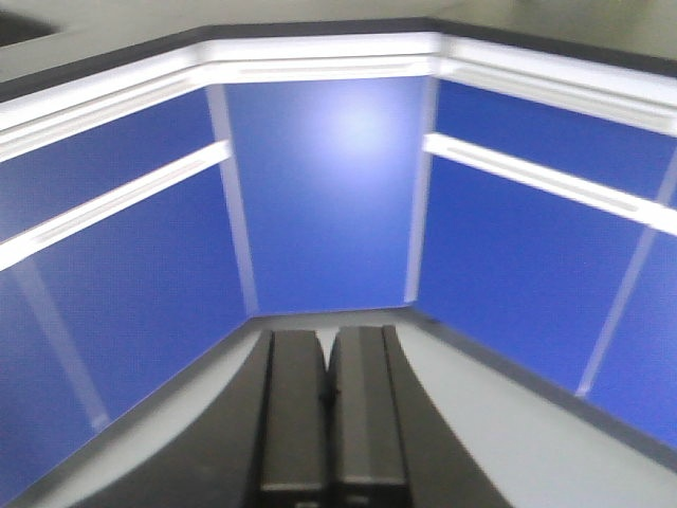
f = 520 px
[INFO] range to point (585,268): 91.0 cm
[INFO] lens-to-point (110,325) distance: 90.6 cm
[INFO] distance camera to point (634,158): 77.1 cm
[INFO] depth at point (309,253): 114.7 cm
